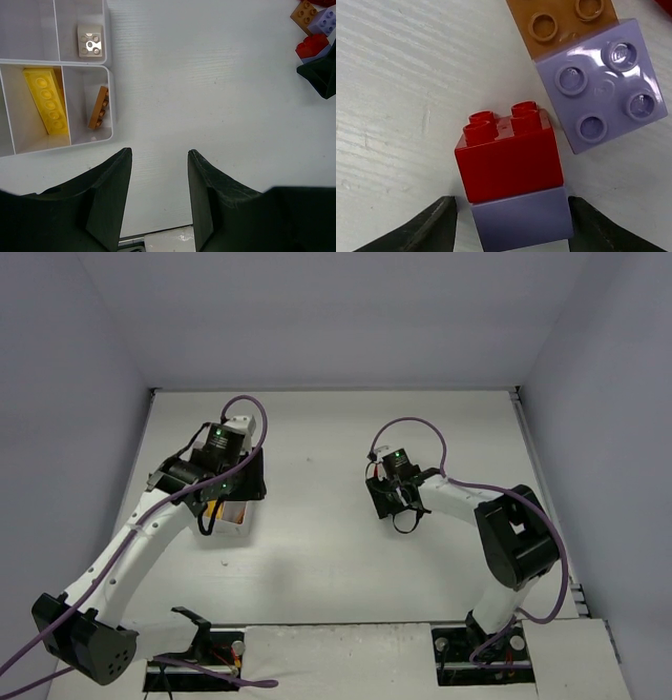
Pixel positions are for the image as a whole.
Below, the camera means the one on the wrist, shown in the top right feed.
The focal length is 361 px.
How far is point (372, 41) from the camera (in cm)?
13.0
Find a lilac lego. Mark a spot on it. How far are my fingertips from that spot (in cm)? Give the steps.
Where the fingertips would meet: at (510, 204), depth ≈ 14.9 cm
Lilac lego: at (522, 219), depth ≈ 11.8 cm
Ahead = object depth - fingertip depth = 11.8 - 14.9 = -3.1 cm
Right of the fingertips ≈ 0.4 cm
Down from the fingertips ≈ 0.1 cm
Total distance = √(ahead² + right² + down²) = √((-3.1)² + 0.4² + 0.1²) = 3.1 cm
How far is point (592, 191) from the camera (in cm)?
14.9
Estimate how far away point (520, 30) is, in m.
0.120
